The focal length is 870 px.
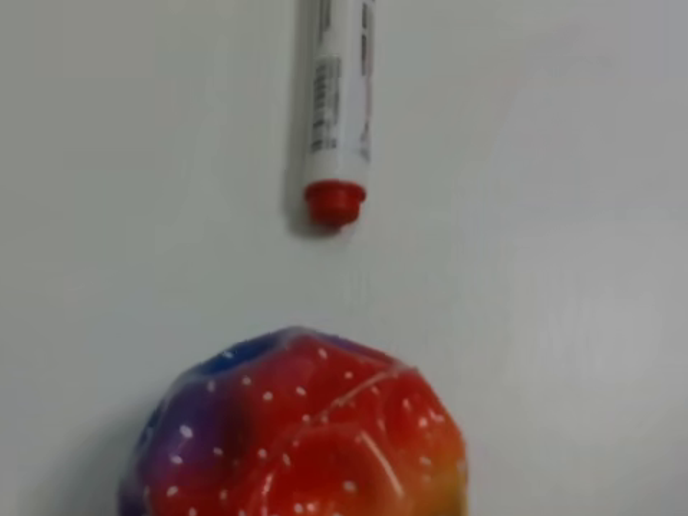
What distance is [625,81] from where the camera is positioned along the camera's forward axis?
0.244 meters

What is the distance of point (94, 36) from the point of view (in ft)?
0.715

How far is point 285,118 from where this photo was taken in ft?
0.726

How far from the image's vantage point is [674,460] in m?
0.213

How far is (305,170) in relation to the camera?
0.210 metres

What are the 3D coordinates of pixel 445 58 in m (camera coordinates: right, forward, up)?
(0.028, 0.236, 0.054)

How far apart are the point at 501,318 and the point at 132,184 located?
9.5cm

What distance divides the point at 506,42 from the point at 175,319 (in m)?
0.118

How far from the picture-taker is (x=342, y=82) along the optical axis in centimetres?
21.1

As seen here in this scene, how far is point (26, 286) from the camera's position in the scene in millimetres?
196

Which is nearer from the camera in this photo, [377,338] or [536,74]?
[377,338]

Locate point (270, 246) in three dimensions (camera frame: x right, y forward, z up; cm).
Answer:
(-1.8, 21.0, 0.3)

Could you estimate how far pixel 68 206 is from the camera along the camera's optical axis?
0.669 feet

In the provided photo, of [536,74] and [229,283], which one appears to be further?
[536,74]

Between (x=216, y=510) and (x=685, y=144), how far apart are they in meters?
0.170

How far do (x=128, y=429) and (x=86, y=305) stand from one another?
29 millimetres

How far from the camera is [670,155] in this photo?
240mm

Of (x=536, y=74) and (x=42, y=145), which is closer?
(x=42, y=145)

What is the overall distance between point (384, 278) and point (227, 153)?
0.163 feet

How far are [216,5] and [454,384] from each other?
11.5 centimetres

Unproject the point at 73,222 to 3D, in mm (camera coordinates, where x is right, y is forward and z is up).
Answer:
(-63, 203, 8)
